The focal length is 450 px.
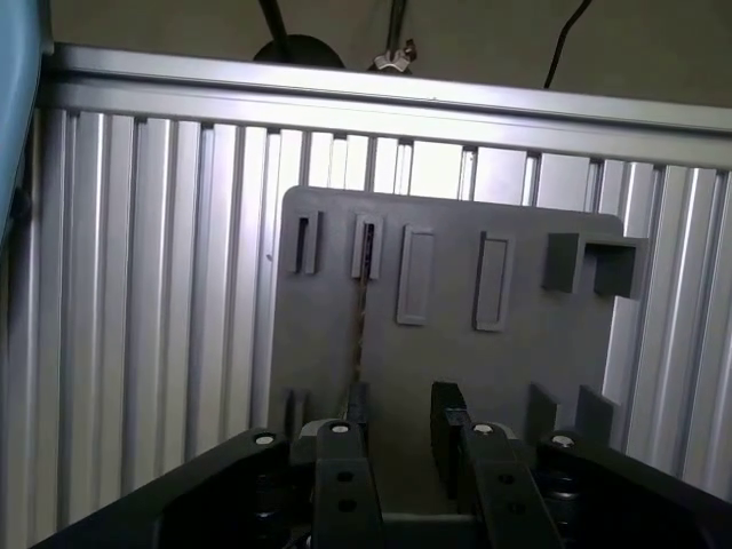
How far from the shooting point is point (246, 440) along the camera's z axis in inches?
4.19

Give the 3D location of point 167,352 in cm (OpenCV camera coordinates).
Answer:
(-12.4, 4.6, 28.0)

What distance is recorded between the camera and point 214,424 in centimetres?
28.5

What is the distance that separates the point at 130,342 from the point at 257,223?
10.9cm

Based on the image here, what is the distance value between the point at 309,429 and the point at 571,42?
1162 millimetres

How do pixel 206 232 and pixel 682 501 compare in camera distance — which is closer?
pixel 682 501

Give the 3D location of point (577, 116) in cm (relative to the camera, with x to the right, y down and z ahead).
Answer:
(12.8, -9.9, 27.2)

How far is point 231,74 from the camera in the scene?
0.870 ft

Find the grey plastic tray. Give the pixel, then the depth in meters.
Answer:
[538,356], 0.278 meters

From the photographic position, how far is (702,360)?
0.287 meters

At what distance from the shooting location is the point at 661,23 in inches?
39.98

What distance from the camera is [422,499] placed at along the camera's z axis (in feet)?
0.937

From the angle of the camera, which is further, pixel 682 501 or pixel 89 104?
pixel 89 104

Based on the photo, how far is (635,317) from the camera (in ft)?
0.933

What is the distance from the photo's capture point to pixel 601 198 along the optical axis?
10.91 inches

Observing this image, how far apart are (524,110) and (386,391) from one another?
0.625ft

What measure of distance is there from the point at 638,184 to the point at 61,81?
0.355 m
